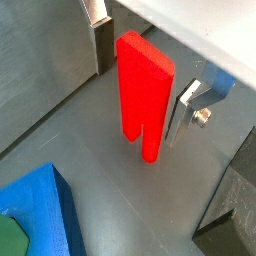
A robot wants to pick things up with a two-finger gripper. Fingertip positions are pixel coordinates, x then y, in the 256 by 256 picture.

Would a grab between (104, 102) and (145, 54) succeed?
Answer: Yes

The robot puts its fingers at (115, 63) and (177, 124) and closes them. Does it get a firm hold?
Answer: Yes

